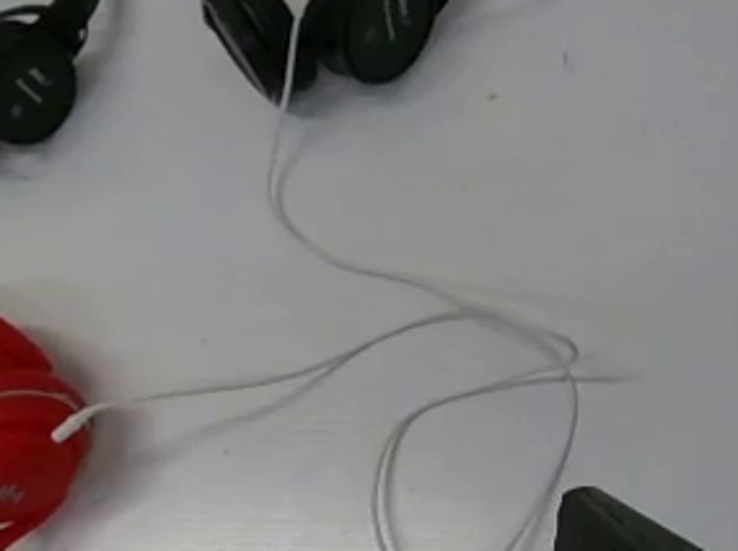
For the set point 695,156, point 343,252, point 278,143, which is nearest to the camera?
point 695,156

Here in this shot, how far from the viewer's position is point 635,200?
1.620 ft

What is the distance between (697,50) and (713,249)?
10.5cm

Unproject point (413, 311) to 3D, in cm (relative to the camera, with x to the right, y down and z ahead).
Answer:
(2.1, 1.9, 50.5)

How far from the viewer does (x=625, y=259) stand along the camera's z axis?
48.4 centimetres

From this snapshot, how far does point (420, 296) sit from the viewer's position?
0.506 m

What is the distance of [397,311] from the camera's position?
50.7cm

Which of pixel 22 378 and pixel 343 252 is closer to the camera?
pixel 22 378

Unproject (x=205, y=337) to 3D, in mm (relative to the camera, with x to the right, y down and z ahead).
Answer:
(-87, 33, 534)

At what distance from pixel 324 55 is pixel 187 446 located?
21.1cm

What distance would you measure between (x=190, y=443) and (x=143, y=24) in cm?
27.1

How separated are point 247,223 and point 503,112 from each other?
0.479ft

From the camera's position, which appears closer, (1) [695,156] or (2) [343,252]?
(1) [695,156]

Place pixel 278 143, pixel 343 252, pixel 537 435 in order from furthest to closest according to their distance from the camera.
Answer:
pixel 278 143 → pixel 343 252 → pixel 537 435

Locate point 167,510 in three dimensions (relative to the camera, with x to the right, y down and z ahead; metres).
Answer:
(-0.103, 0.120, 0.502)

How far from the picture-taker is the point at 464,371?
485mm

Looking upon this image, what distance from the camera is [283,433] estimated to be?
1.640ft

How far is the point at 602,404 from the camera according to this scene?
0.460 m

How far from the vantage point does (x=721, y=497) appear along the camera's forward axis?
1.412 ft

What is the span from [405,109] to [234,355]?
15.8cm

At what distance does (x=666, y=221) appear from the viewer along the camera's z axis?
19.11 inches

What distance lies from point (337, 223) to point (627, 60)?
164mm
